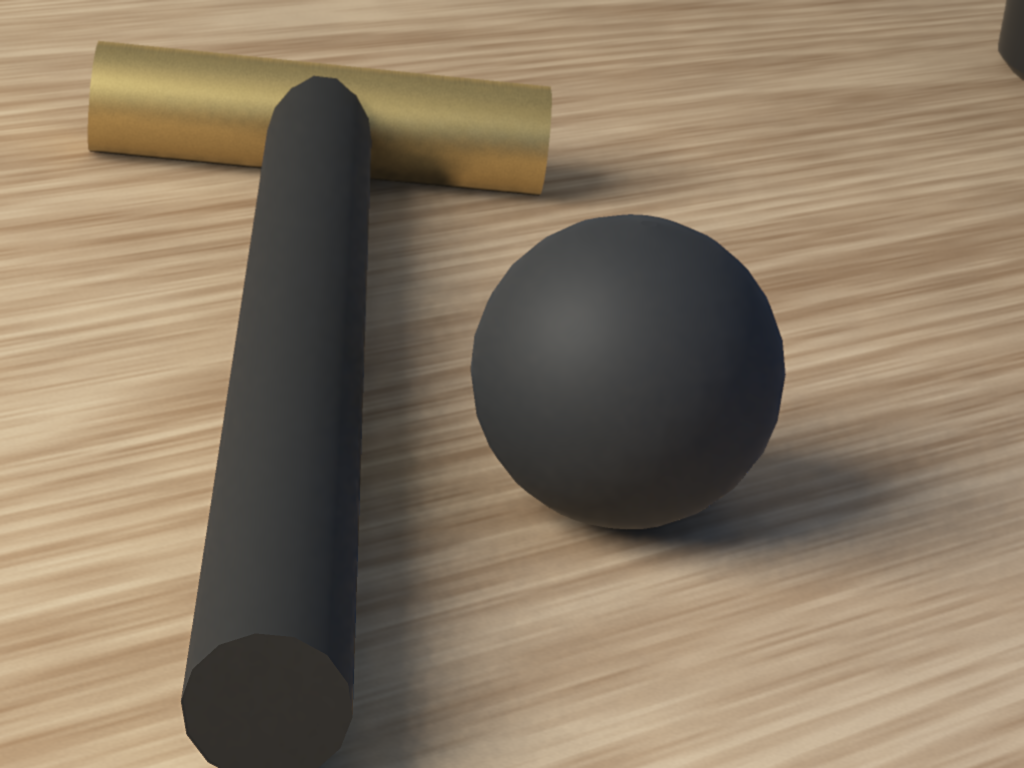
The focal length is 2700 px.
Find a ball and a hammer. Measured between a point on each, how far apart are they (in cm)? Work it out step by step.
Ball: at (628, 371), depth ≈ 46.0 cm
Hammer: at (298, 350), depth ≈ 48.8 cm
Offset across the image ≈ 5.9 cm
Depth offset = 48.8 - 46.0 = 2.8 cm
Straight-line distance = sqrt(offset across the image^2 + depth offset^2) = sqrt(5.9^2 + 2.8^2) = 6.5 cm
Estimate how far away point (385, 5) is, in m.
0.816
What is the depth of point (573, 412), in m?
0.464
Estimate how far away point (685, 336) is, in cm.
46.3
